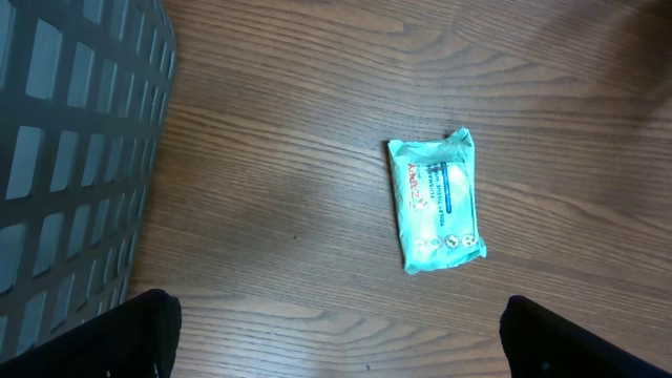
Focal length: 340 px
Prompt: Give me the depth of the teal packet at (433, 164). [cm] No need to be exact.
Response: Roughly 31 cm from the viewpoint.

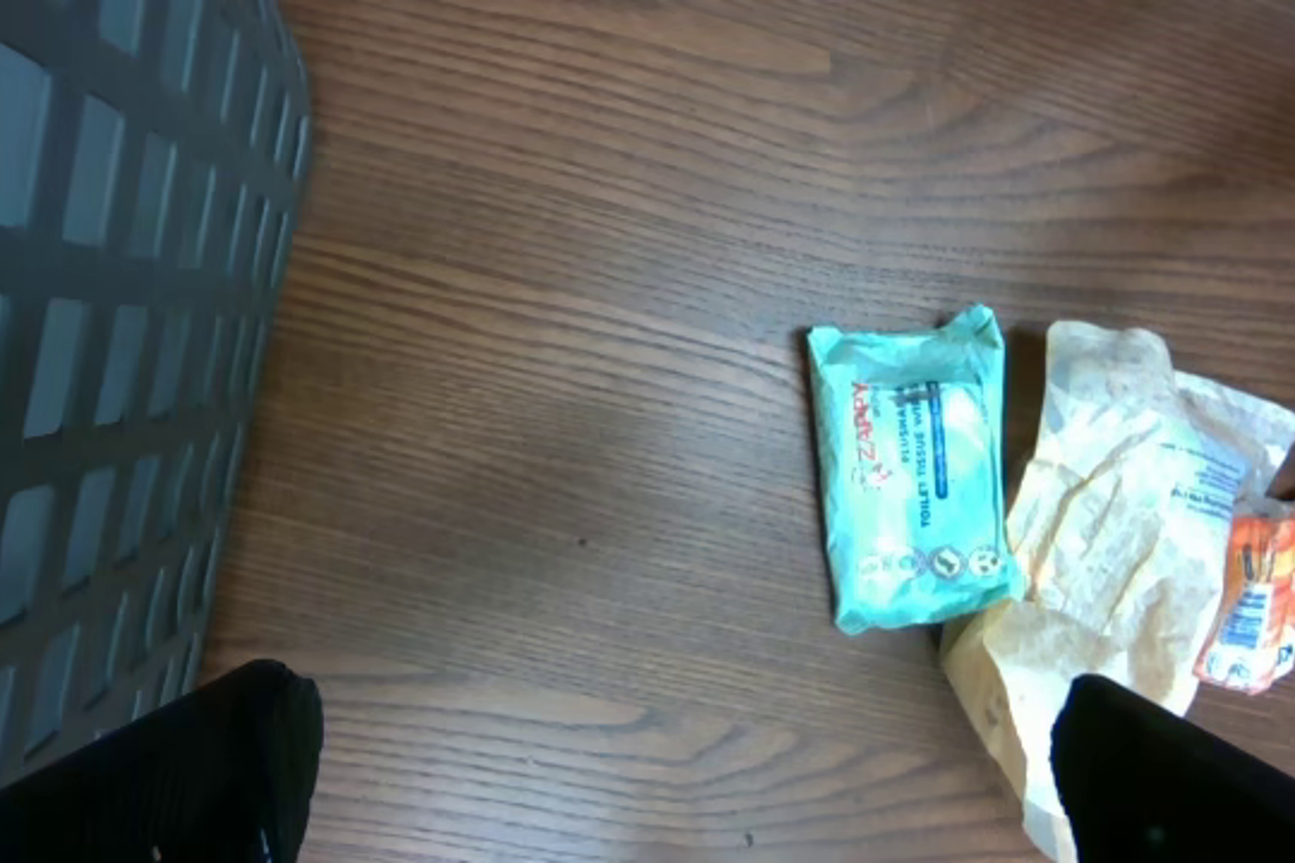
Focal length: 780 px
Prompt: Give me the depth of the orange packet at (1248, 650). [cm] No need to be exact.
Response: Roughly 31 cm from the viewpoint.

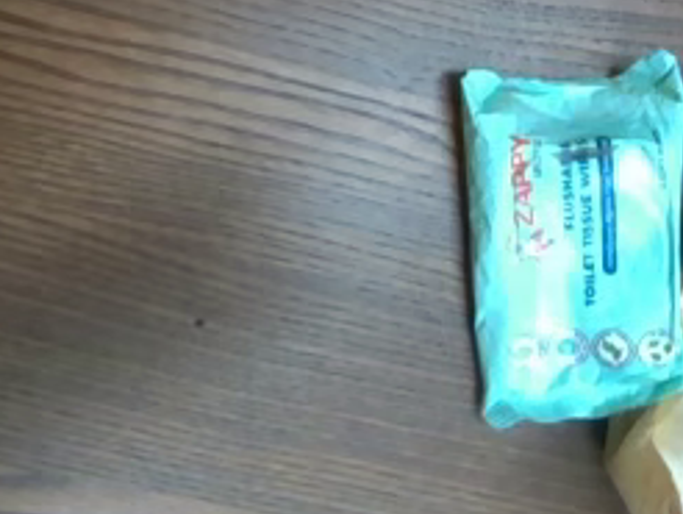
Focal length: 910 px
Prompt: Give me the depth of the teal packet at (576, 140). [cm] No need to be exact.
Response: Roughly 31 cm from the viewpoint.

